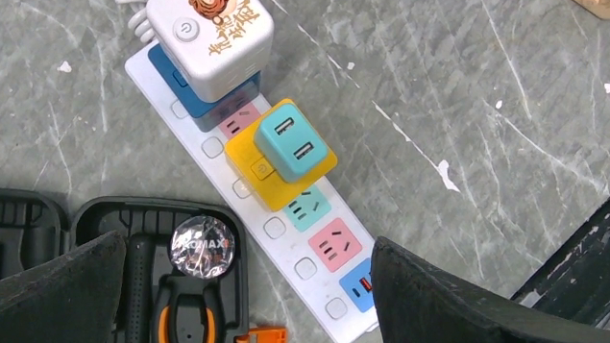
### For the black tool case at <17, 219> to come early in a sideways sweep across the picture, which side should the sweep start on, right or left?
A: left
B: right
A

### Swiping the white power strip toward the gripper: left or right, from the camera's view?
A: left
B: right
A

